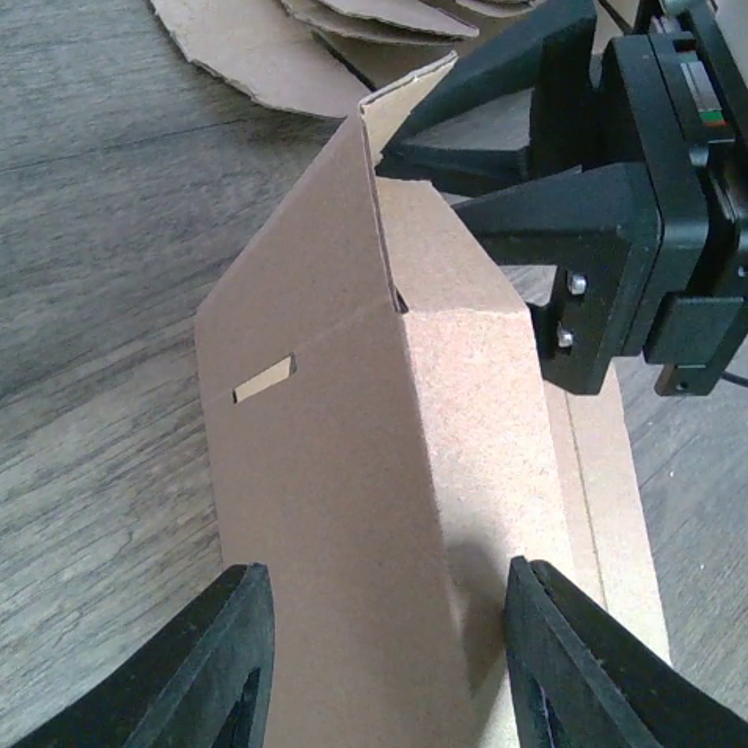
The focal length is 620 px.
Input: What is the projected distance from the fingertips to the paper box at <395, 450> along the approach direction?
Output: 0.016 metres.
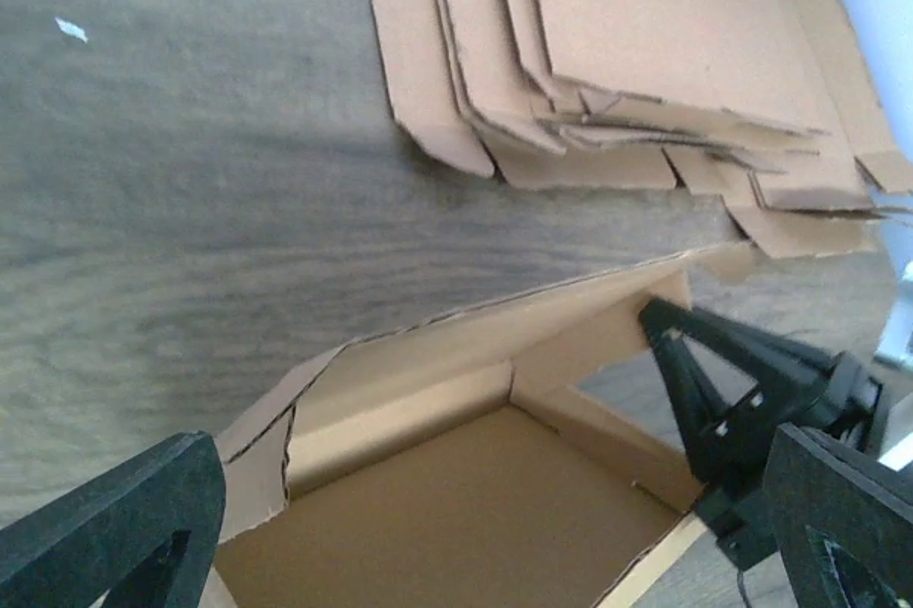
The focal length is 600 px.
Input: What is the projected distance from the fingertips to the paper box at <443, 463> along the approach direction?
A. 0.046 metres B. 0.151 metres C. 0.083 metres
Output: B
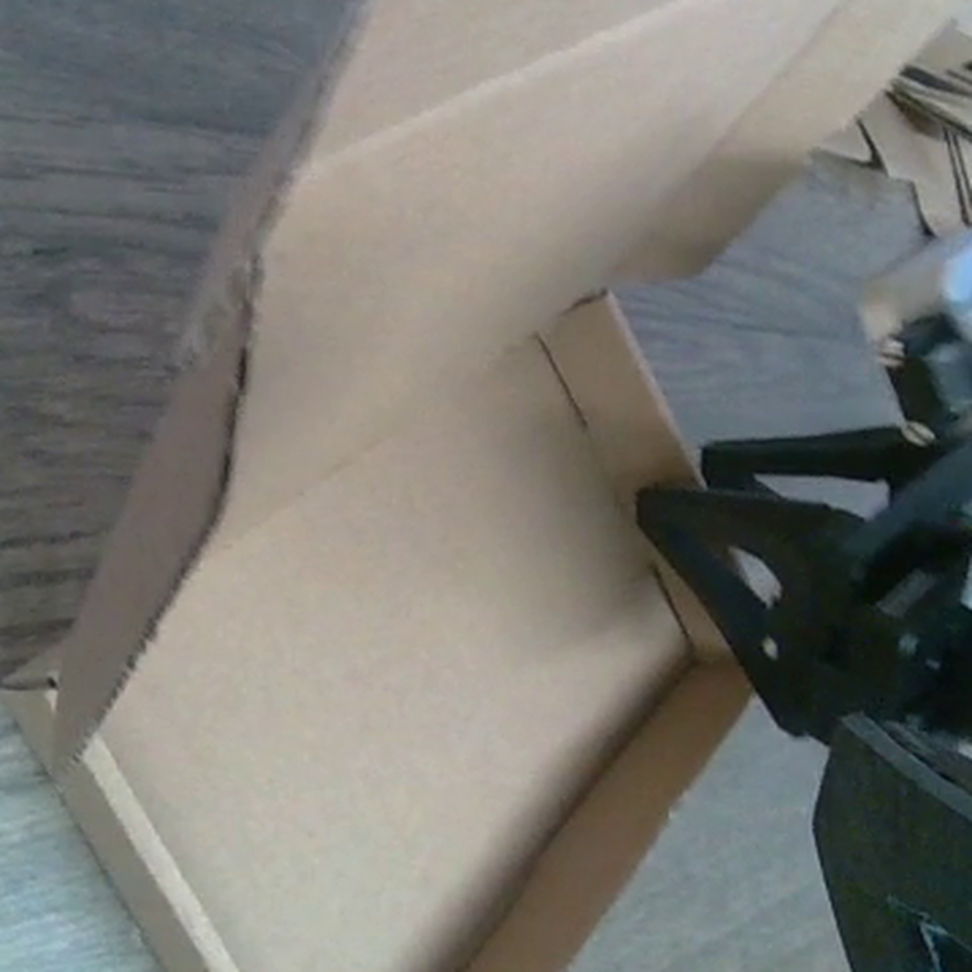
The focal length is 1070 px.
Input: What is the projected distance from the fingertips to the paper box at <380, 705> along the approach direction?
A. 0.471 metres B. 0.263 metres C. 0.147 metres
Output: C
